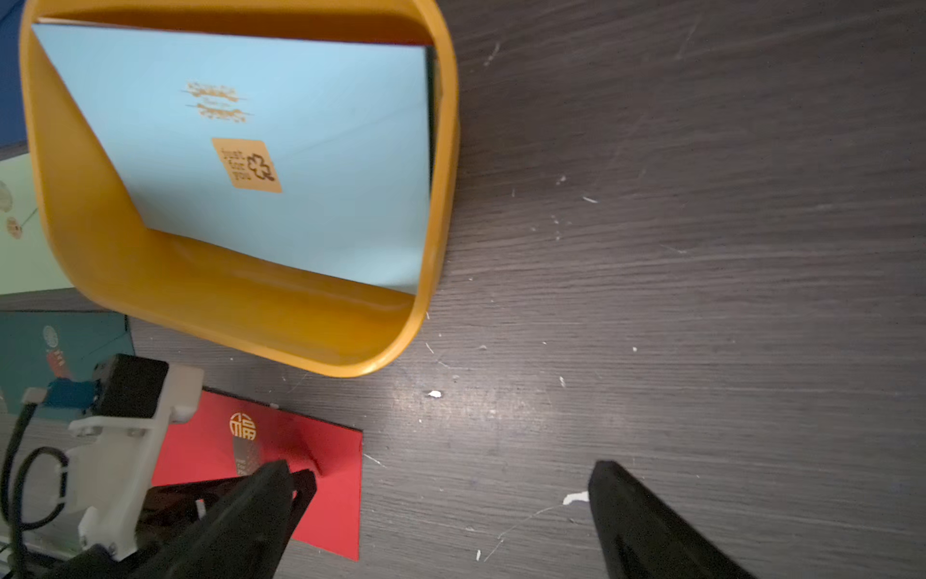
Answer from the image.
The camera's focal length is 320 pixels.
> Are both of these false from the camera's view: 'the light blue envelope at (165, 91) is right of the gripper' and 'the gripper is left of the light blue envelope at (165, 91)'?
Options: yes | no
yes
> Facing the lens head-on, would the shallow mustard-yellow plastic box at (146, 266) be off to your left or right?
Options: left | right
right
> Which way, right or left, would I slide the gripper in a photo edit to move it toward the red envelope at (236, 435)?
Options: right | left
left
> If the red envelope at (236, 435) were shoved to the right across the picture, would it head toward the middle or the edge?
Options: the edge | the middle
the middle
